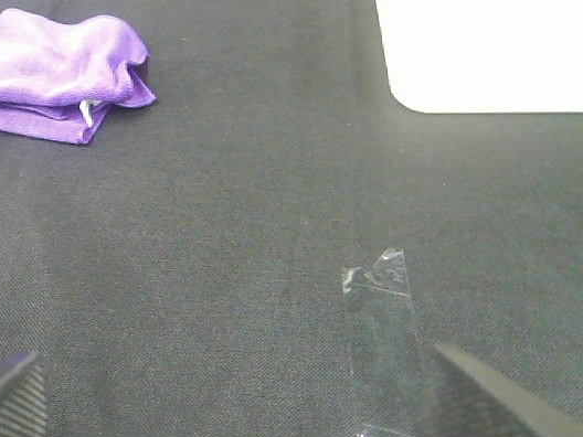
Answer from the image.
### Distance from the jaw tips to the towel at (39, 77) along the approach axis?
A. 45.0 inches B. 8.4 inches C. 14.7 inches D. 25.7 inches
C. 14.7 inches

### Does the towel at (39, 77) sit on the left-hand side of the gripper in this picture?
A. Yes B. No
A. Yes

